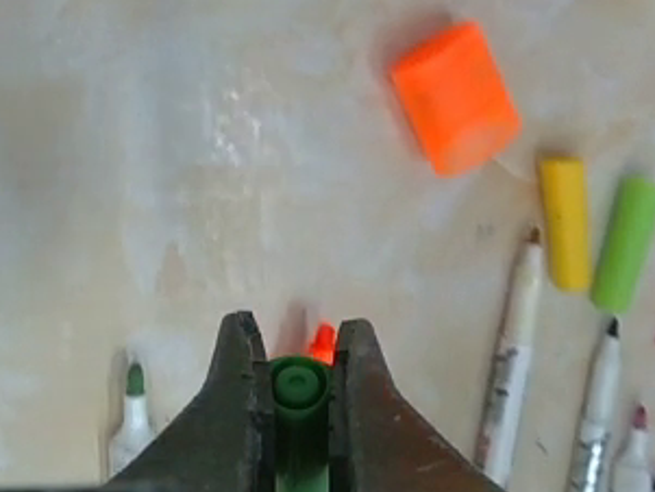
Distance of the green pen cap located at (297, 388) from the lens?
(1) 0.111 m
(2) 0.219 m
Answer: 1
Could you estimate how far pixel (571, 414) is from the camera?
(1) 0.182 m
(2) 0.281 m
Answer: 2
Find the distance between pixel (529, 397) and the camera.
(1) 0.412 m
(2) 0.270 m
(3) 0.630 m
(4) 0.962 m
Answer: 2
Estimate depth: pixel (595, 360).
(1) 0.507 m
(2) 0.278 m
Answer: 2
